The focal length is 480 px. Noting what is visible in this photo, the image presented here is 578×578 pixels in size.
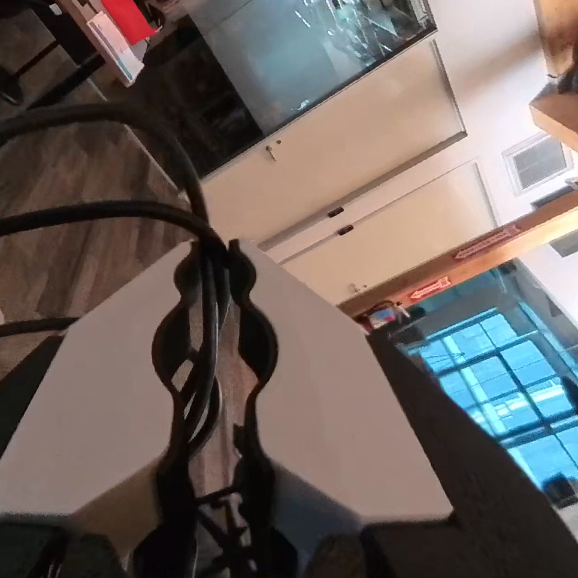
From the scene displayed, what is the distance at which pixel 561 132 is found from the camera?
4.05 metres

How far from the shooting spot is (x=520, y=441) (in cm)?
542.3

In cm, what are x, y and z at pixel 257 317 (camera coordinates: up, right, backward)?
(-0.6, -0.8, -10.2)

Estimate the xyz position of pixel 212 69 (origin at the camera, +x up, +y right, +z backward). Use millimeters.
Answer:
(1732, -642, -3751)

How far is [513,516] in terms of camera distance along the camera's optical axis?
0.07 m

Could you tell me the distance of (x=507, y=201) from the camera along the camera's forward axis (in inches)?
193.49

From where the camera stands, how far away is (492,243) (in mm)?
3548

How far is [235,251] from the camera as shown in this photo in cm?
12.4

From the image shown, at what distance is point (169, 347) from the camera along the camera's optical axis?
9.6 centimetres

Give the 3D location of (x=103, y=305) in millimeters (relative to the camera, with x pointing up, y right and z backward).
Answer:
(-4, -41, -100)

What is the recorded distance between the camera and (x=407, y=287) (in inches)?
142.95

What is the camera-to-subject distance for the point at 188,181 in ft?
0.44
